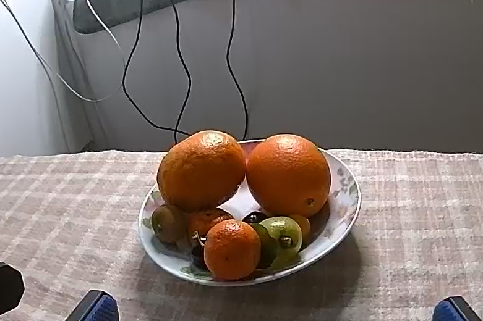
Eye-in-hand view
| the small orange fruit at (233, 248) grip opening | 3.4 cm. |
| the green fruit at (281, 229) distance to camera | 24.3 cm. |
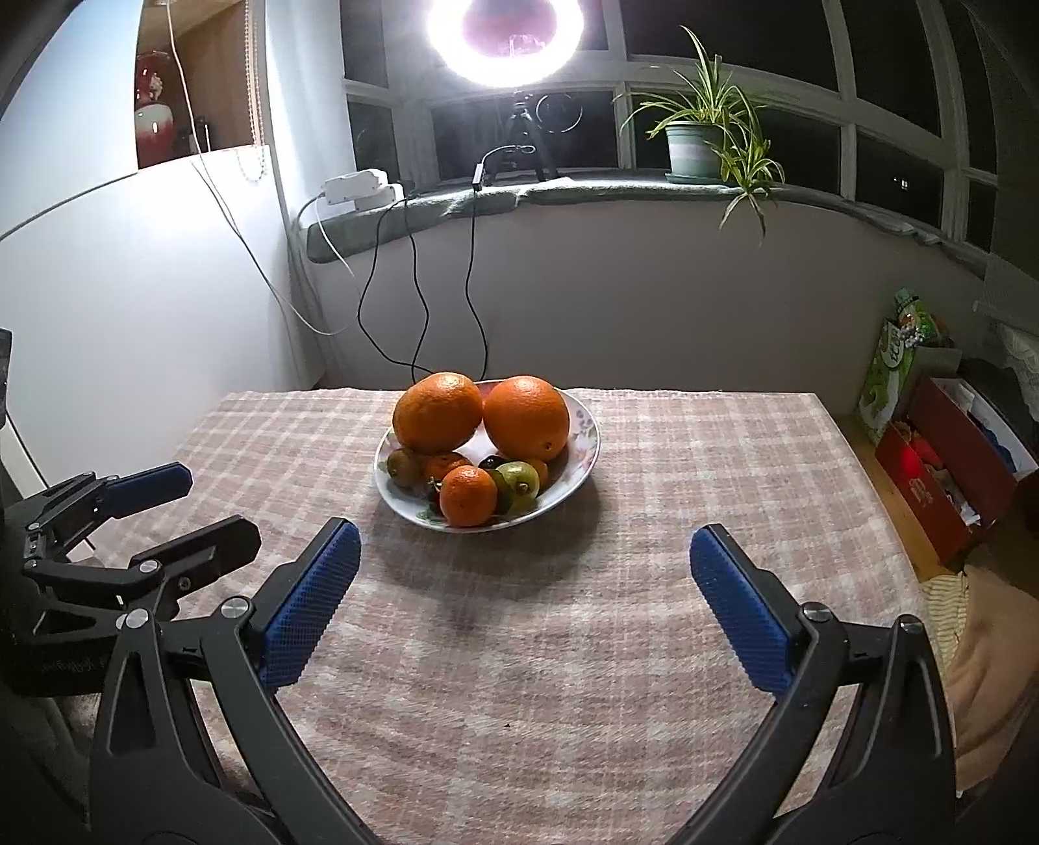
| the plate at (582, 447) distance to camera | 30.1 cm. |
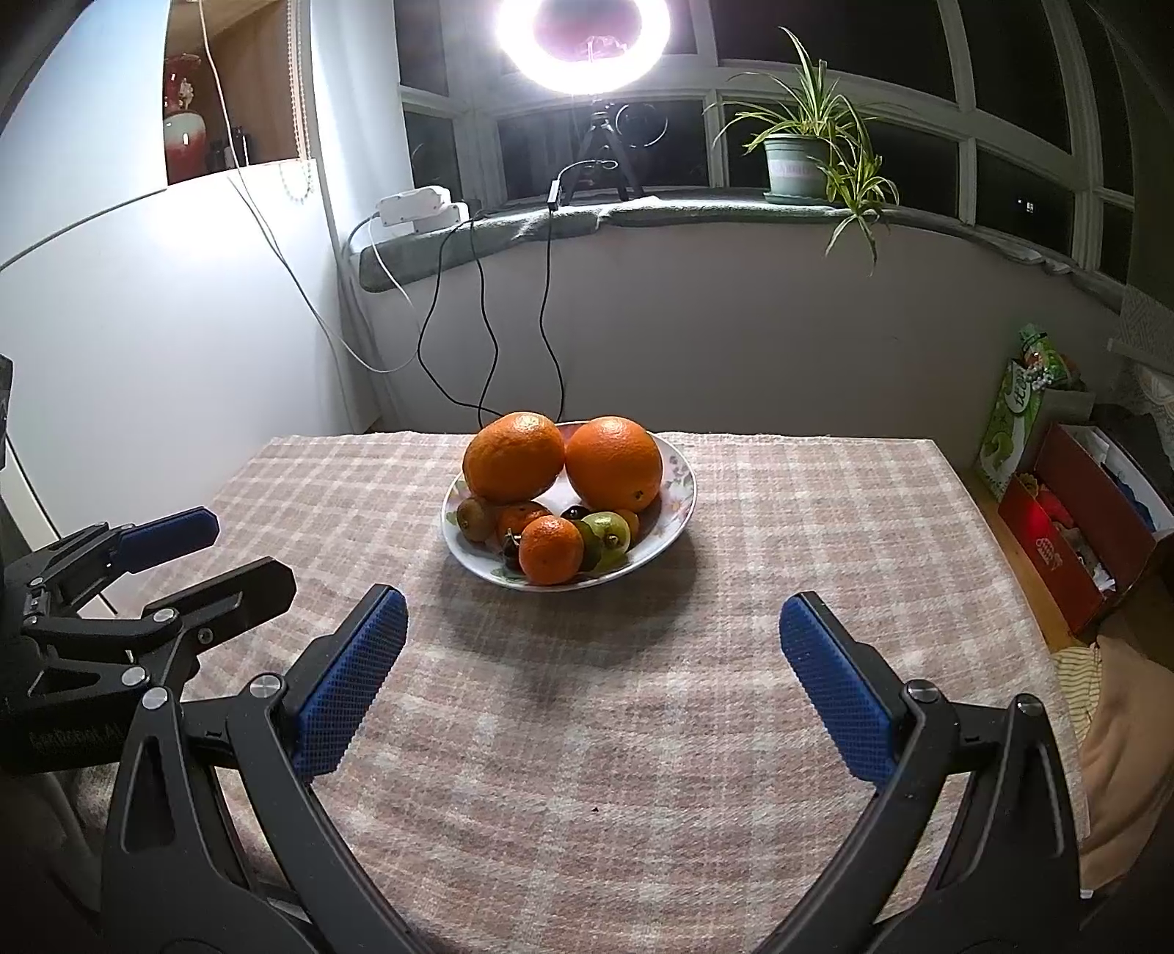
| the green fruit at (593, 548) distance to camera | 24.9 cm. |
